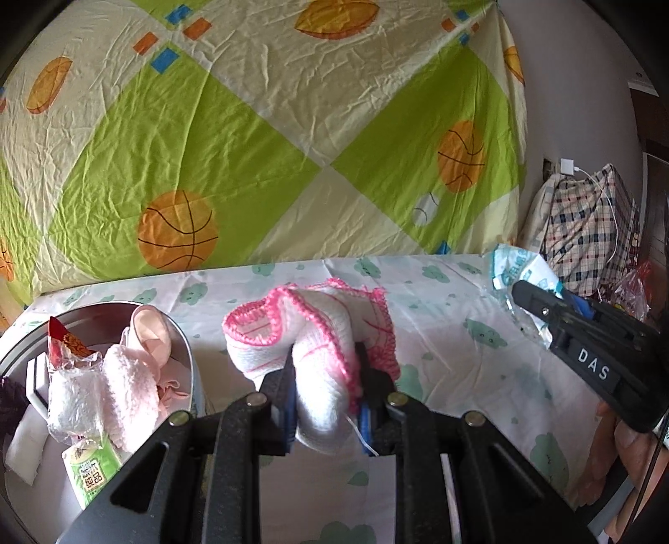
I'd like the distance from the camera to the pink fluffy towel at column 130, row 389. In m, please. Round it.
0.11 m
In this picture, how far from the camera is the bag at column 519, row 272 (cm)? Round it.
14 cm
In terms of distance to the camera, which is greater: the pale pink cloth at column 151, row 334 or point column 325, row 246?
Point column 325, row 246
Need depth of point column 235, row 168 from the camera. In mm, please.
336 mm
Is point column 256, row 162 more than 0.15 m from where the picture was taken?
Yes
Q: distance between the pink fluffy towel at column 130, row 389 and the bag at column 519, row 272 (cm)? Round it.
27 cm
